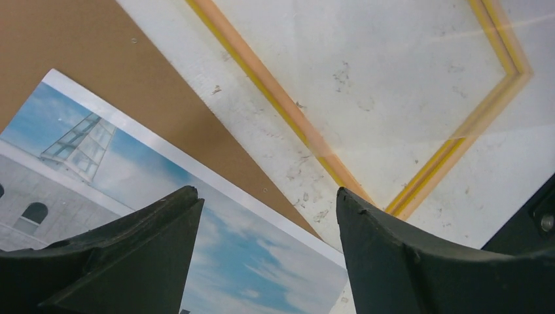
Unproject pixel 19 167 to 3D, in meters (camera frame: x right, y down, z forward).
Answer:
(-0.229, 0.006, 0.250)

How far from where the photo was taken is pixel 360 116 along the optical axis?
356 millimetres

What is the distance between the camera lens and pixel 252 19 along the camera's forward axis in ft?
1.00

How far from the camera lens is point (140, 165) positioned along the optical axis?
28.1cm

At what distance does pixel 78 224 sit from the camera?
269 millimetres

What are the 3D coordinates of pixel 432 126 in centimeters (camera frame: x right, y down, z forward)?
(21.8, -4.7, 39.2)

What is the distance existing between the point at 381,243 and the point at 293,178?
253mm

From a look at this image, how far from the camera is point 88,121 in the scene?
26.2 centimetres

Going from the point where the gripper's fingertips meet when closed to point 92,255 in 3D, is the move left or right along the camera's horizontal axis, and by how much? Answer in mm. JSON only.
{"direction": "left", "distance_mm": 37}

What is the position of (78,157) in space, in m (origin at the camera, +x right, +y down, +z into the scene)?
(-0.185, -0.002, 0.264)

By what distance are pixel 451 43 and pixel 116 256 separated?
18.37 inches

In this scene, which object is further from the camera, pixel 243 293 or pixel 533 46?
pixel 533 46

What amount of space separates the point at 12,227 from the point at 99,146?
0.339 ft

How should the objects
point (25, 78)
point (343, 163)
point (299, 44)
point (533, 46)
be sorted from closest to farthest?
point (25, 78)
point (299, 44)
point (343, 163)
point (533, 46)

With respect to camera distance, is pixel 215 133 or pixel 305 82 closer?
pixel 215 133

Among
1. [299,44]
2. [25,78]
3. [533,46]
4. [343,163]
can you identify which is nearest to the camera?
[25,78]

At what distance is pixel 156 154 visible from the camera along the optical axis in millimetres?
284

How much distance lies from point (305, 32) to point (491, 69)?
300 millimetres

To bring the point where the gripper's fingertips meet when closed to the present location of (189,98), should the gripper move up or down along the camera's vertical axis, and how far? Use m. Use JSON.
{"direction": "up", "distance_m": 0.081}

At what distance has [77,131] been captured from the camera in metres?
0.26

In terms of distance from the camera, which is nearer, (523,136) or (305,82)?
(305,82)

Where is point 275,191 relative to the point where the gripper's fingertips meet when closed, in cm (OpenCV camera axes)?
(0.5, 1.9, 17.9)

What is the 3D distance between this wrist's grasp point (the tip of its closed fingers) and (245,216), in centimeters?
17.8

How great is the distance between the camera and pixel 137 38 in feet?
0.89

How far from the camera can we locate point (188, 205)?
0.422 ft

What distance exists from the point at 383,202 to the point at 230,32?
283 mm
